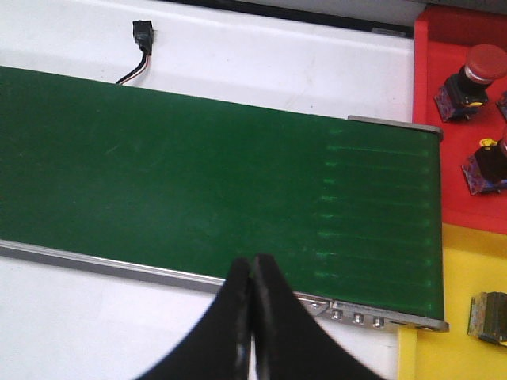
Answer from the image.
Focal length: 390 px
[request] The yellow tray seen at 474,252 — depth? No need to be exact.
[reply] roughly 14 in
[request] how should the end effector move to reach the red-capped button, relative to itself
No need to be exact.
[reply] right: 8 in; up: 2 in; forward: 10 in
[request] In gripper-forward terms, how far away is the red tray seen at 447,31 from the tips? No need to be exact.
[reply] roughly 15 in
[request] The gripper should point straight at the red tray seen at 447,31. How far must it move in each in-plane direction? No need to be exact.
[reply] right: 8 in; up: 3 in
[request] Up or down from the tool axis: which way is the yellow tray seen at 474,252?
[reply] down
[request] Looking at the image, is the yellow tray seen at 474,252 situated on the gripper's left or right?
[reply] right
